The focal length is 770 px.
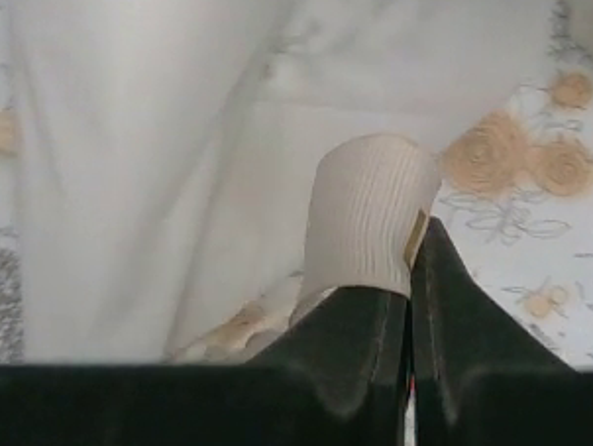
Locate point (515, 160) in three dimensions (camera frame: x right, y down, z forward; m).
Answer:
(0.106, -0.030, 0.365)

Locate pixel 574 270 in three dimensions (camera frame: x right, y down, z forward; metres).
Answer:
(0.134, 0.023, 0.362)

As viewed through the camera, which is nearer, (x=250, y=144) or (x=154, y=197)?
(x=154, y=197)

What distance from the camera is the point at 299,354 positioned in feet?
0.279

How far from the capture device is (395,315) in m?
0.097

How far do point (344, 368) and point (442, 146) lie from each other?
0.299 metres

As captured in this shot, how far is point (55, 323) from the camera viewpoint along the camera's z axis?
33.1cm

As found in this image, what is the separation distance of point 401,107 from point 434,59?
0.029 m

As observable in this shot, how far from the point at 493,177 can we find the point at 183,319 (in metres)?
0.158

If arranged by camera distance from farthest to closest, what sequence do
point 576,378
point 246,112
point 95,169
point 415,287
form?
point 246,112, point 95,169, point 415,287, point 576,378

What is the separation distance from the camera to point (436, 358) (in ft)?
0.269

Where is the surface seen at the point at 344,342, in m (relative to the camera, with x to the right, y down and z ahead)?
(0.006, 0.013, 0.088)

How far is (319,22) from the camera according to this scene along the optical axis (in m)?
0.373

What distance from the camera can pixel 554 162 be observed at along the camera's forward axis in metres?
0.364

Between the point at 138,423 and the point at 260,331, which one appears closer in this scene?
the point at 138,423

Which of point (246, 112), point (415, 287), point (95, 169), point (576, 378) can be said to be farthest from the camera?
point (246, 112)

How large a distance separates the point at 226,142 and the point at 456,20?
128 mm

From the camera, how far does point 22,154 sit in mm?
329

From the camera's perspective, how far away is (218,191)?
365 millimetres

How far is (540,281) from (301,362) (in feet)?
0.995

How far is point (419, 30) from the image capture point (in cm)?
37.0

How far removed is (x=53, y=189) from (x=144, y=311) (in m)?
0.061

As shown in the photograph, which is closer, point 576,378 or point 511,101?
point 576,378
